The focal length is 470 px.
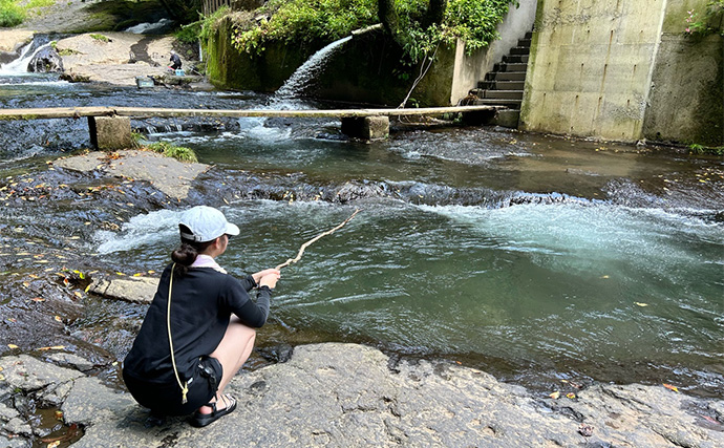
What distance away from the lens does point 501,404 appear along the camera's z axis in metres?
2.76

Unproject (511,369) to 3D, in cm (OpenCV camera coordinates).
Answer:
(105, 102, 331)

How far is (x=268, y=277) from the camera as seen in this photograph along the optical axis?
2881 millimetres

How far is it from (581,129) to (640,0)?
2821mm

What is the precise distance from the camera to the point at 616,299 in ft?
14.6

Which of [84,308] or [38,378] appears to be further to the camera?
[84,308]

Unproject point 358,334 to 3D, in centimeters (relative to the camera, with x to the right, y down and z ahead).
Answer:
(-3, 87, 373)

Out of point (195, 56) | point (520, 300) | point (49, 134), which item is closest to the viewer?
point (520, 300)

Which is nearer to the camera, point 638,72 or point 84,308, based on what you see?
point 84,308

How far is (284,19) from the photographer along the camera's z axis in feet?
52.1

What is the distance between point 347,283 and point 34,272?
8.91ft

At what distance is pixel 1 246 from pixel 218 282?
3623mm

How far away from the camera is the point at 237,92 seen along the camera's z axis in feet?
54.3

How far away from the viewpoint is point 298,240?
5.64m

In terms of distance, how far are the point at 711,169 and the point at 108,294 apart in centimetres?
954

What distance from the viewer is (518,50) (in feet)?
44.0

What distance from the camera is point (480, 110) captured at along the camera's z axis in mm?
12422

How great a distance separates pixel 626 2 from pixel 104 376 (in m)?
11.5

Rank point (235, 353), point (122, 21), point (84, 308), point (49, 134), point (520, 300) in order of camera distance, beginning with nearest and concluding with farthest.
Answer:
point (235, 353) → point (84, 308) → point (520, 300) → point (49, 134) → point (122, 21)

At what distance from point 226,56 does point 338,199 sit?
1349 centimetres

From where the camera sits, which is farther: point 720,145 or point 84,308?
point 720,145

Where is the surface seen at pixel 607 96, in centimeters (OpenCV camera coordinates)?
(545, -285, 1052)

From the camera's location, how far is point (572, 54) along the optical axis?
36.1ft
